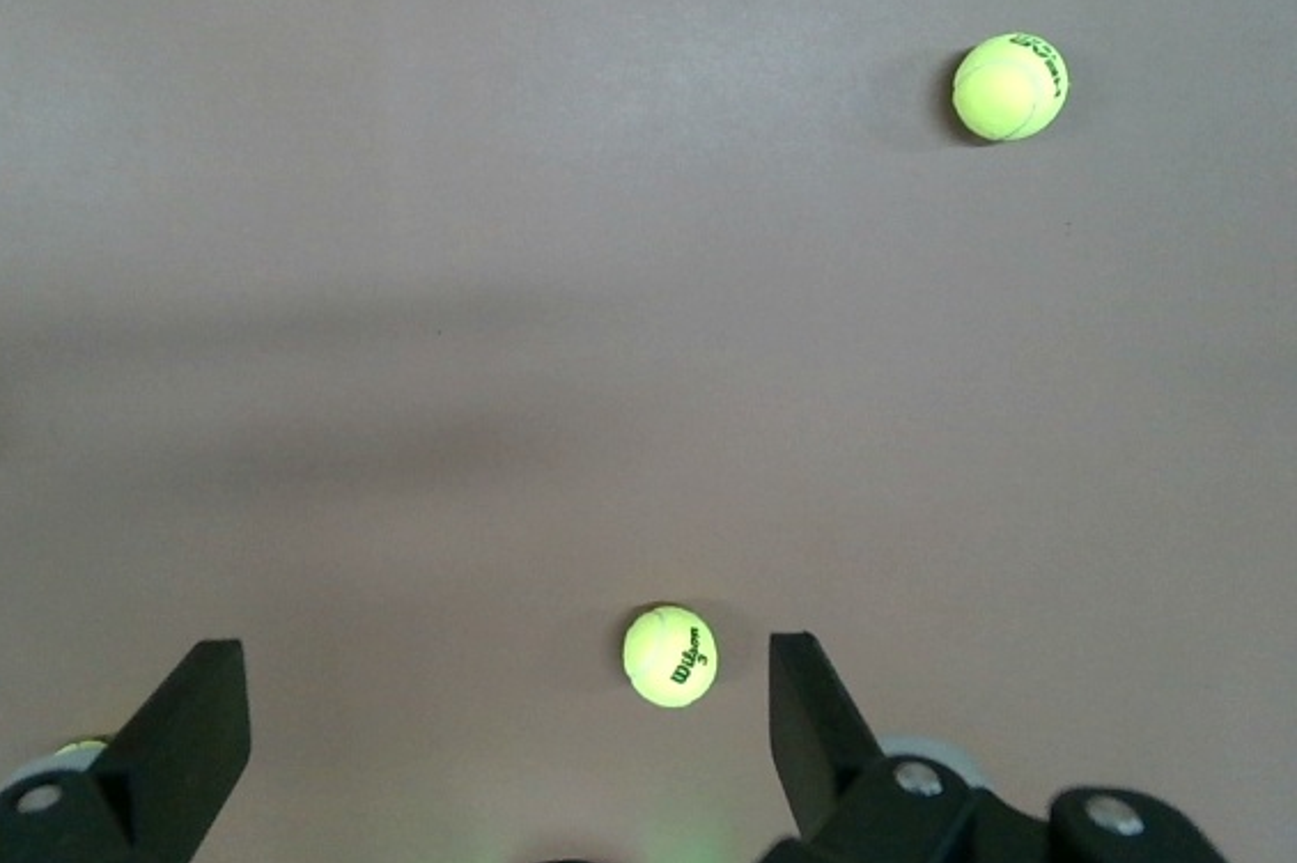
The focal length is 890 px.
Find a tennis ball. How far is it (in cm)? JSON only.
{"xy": [1008, 97], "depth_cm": 54.6}
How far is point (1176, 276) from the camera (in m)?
0.618
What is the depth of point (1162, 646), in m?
0.669
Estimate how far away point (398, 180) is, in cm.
61.8
